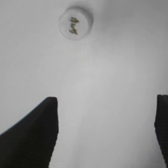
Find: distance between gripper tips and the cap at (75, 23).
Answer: 93 millimeters
